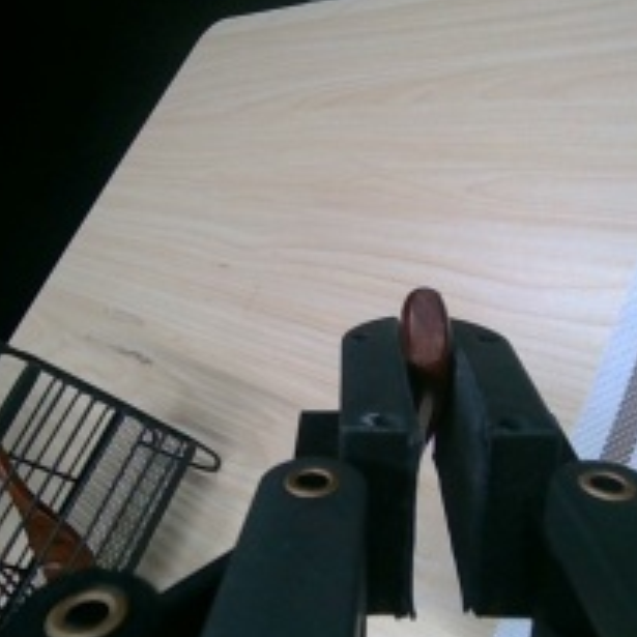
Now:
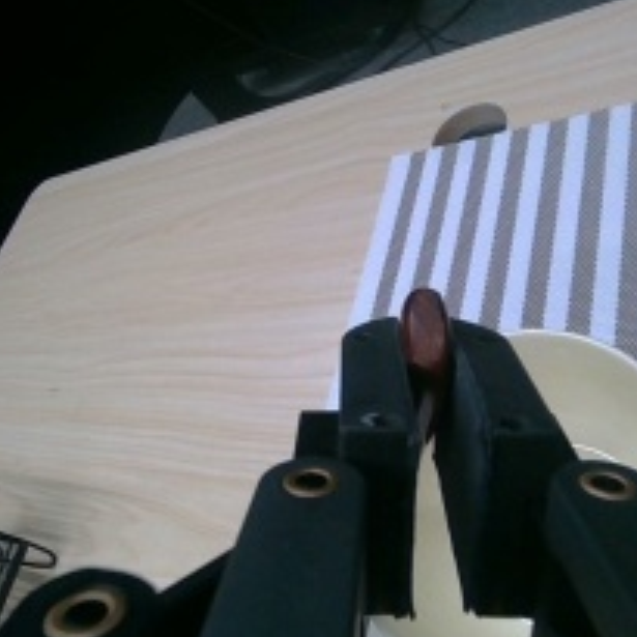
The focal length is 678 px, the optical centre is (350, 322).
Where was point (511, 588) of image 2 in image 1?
on the gripper
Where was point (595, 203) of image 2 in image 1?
out of view
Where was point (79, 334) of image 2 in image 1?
[256, 206]
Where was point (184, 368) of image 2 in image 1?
[393, 273]
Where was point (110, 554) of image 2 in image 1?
hidden
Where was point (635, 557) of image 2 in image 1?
on the gripper
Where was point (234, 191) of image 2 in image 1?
[471, 63]
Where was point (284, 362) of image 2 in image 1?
[535, 293]
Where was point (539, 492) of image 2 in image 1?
on the gripper
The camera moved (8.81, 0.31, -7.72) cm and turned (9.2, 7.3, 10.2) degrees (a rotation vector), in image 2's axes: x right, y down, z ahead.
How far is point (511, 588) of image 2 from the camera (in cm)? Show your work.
In image 1: it moves with the camera, so can't triangulate
Estimated depth ~ 7.8 cm
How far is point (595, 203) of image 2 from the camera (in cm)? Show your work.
In image 1: out of view, so can't triangulate
Estimated depth ~ 34.7 cm
